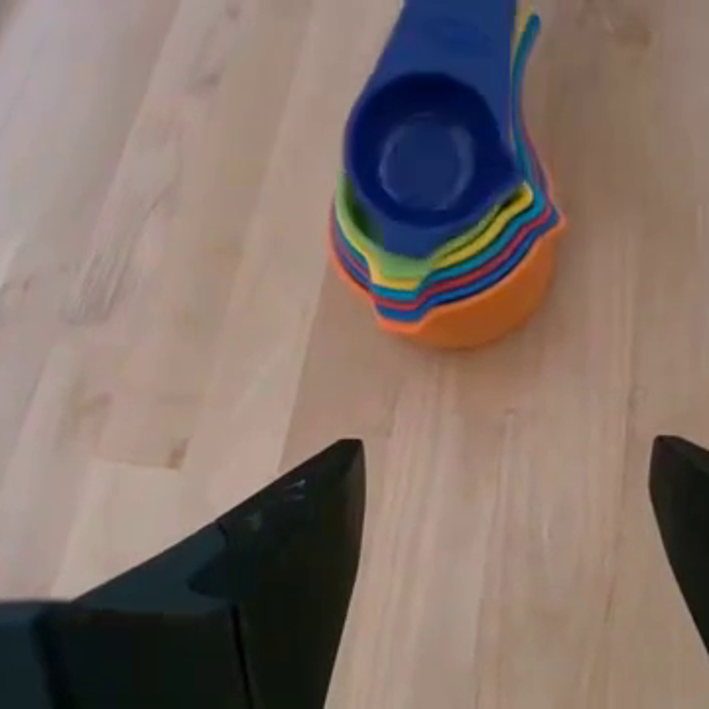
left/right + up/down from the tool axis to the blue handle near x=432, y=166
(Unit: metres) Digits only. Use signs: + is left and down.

[+0.018, -0.043]

